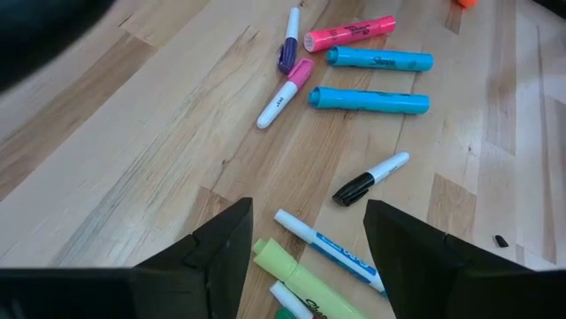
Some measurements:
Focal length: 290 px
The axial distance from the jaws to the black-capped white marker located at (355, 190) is 10.3 cm.
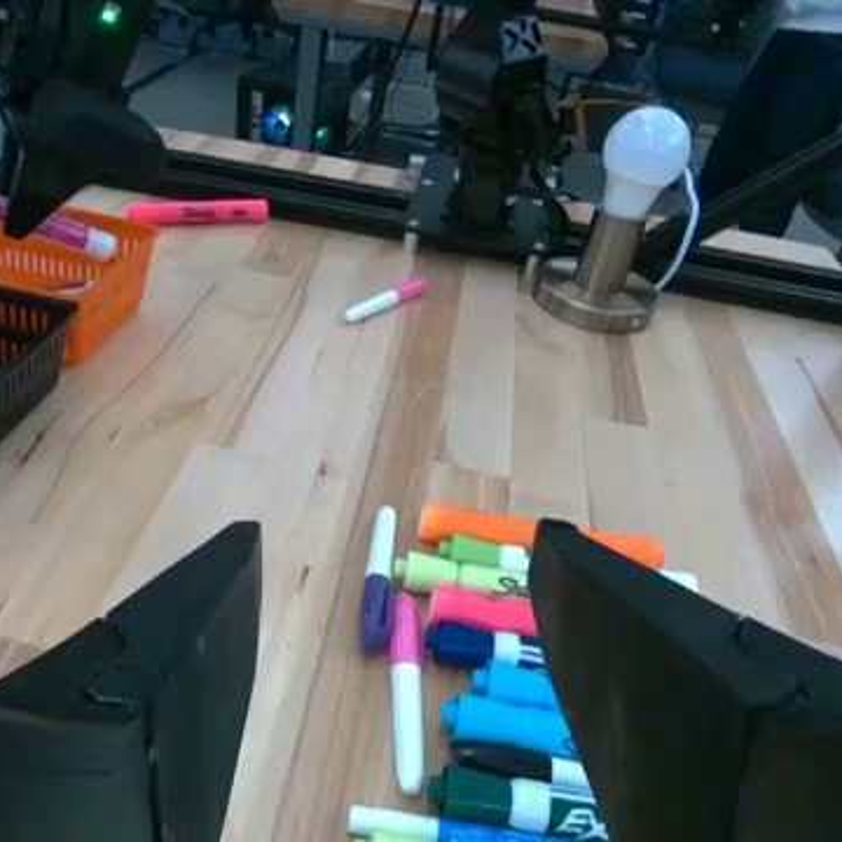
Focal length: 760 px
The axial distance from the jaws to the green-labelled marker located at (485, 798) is 10.9 cm.
